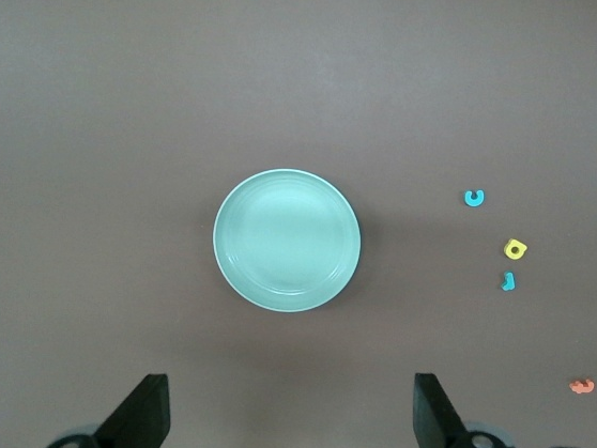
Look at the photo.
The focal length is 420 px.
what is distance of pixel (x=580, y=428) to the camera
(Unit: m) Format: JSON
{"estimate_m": 0.60}
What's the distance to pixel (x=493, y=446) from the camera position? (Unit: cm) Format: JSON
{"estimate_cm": 10}
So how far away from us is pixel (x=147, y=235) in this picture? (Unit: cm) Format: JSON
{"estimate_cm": 60}
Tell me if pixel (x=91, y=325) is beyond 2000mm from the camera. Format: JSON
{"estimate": false}
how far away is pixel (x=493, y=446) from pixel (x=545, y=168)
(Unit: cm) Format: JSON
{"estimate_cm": 52}
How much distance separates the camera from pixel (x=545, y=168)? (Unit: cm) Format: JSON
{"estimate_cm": 53}
